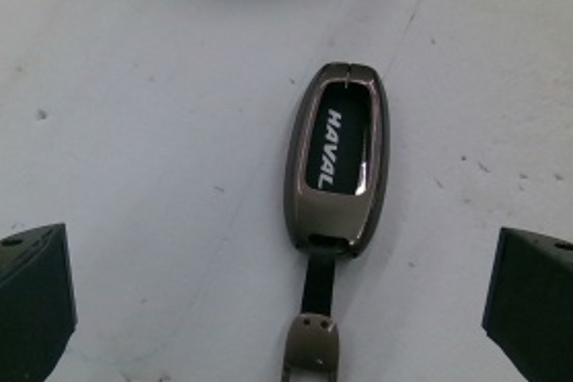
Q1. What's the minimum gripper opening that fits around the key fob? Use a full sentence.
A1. The real width of the key fob is roughly 38 mm.

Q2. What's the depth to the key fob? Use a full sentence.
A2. The key fob has a depth from the camera of 180 mm.

